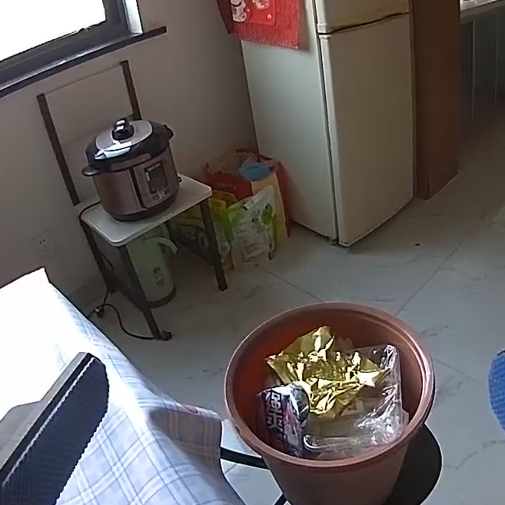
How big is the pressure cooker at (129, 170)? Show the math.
Actual span ≈ 32.5 cm
Edges: (122, 118), (137, 220)
Span in pixels = √((137 − 122)² + (220 − 118)²) = 103 px
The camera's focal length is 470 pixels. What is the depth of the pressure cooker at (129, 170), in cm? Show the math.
Distance = focal length × actual span ÷ span in pixels = 470 × 32.5 ÷ 103 = 148.3 cm
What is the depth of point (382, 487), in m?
0.577
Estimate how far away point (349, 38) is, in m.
1.496
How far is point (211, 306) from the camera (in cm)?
172.1
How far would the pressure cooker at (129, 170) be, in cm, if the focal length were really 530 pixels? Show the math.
Distance = focal length × actual span ÷ span in pixels = 530 × 32.5 ÷ 103 = 167.2 cm
